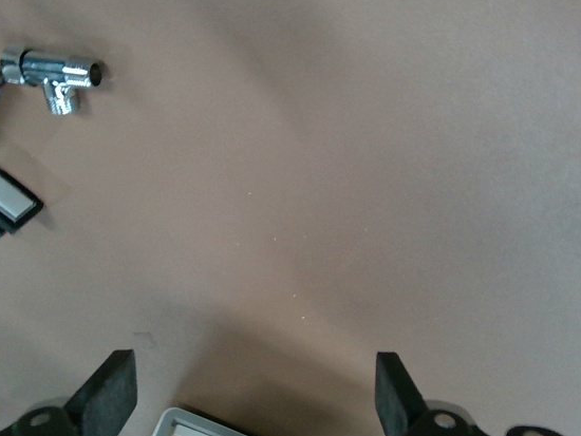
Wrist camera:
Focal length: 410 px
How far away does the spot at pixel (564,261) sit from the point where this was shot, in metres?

0.284 metres.

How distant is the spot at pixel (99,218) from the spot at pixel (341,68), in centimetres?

23.0 centimetres.

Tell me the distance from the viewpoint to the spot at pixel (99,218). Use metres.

0.337 metres.

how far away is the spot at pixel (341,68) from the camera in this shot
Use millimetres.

240 millimetres.

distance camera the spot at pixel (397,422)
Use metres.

0.123 metres.

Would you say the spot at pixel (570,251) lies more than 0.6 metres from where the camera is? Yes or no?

No.

